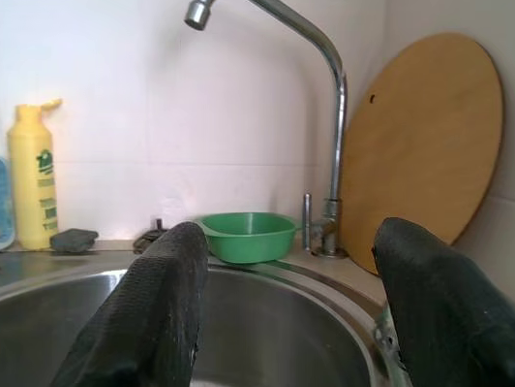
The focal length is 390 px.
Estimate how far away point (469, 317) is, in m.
0.06
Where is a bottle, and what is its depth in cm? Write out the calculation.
Pixel: (31, 158)
Edge pixels: (30, 248), (35, 106)
Apparent size = sqrt((35 - 30)^2 + (248 - 106)^2) = 142 px
Physical size ≈ 18.7 cm
Distance from the camera = focal length * physical size / apparent size = 390 * 18.7 / 142 = 51.4 cm
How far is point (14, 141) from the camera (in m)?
0.50
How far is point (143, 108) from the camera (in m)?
0.55
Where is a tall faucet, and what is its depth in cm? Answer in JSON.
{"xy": [326, 227], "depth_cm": 52.8}
